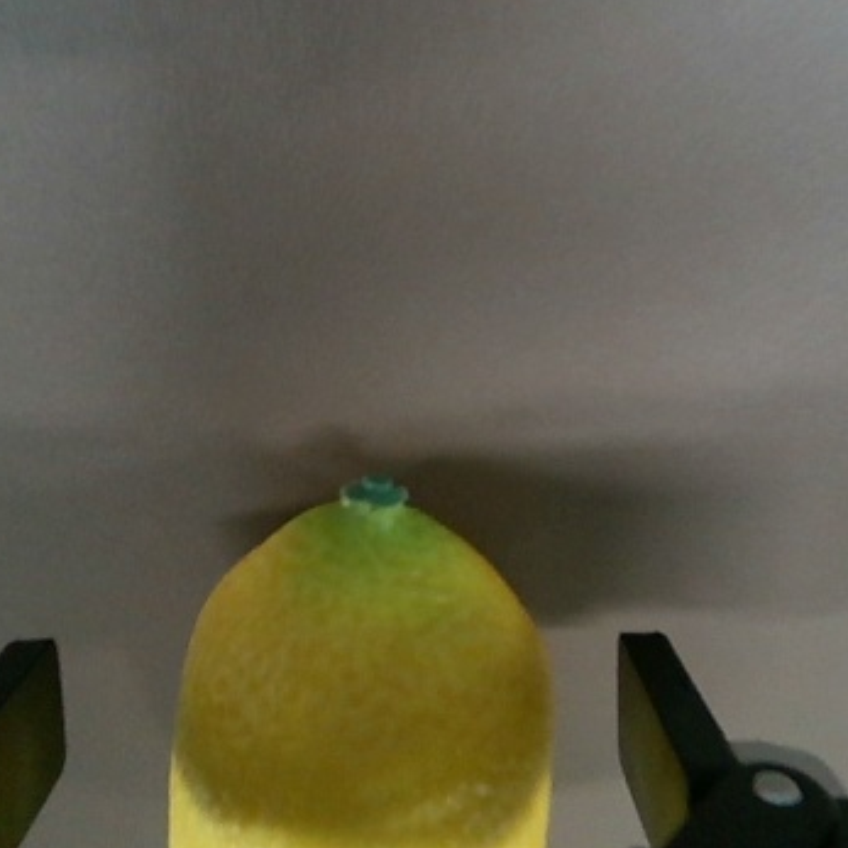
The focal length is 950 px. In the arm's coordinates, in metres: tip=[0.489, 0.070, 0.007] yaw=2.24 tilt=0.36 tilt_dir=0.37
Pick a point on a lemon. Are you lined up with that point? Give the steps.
Lemon: at (362, 722)
Spot straight below the gripper: (354, 588)
Error right in the picture ≈ 0.009 m
Error up in the picture ≈ 0.021 m (measured parallel to the ground, though from here the point appears below the landing spot)
Picture right, in the arm's axes = (cos(yaw), sin(yaw)) = (cos(2.24), sin(2.24)) = (-0.620, 0.784)
Picture up, in the arm's axes = (-sin(yaw), cos(yaw)) = (-0.784, -0.620)
Move = error right × picture right + error up × picture up = 0.009 × (-0.620, 0.784) + 0.021 × (-0.784, -0.620) = (-0.022, -0.006) m
New position = tip + move = (0.489, 0.070) + (-0.022, -0.006) = (0.467, 0.064) m
Distance to move = √((-0.022)² + (-0.006)²) = 0.023 m
Lined up (within 0.02 m)? 0.023 ≥ 0.02, so no
